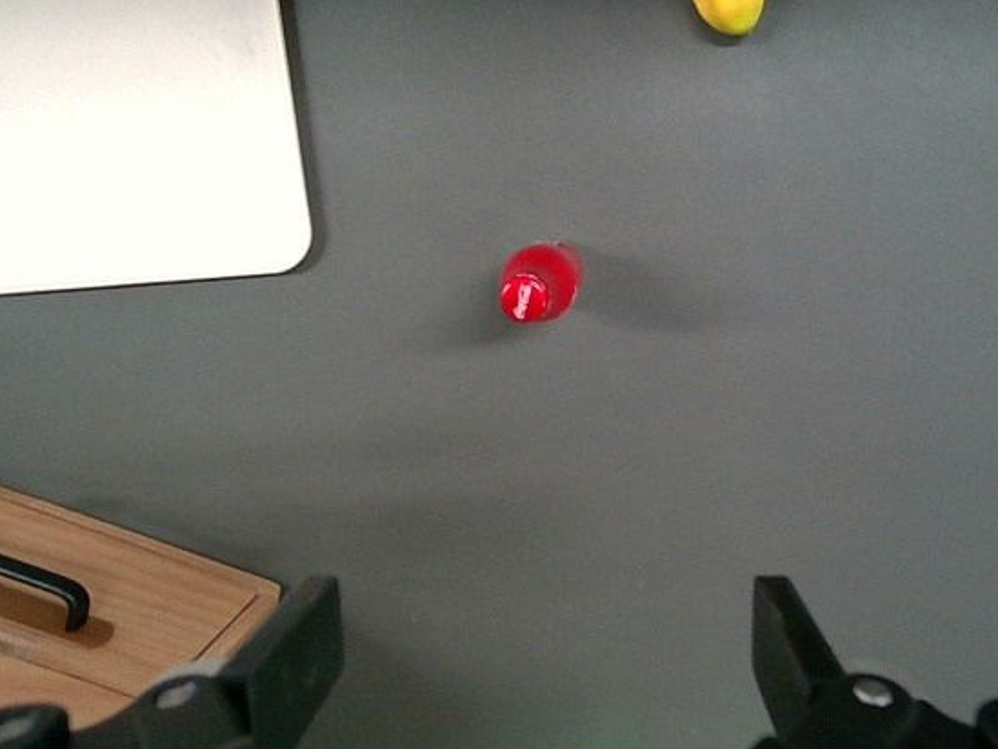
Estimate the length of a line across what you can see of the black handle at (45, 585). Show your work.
Actual span: about 7.9 cm
Endpoints: (8, 556), (88, 619)
Span in the image = sqrt((88 - 8)^2 + (619 - 556)^2) = 102 px
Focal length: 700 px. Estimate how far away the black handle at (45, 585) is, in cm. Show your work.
Depth = focal length * actual span / span in the image = 700 * 7.9 / 102 = 54.2 cm
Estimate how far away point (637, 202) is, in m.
0.580
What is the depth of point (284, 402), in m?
0.617
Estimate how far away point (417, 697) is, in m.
0.676
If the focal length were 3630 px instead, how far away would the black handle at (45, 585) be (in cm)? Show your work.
Depth = focal length * actual span / span in the image = 3630 * 7.9 / 102 = 281.1 cm
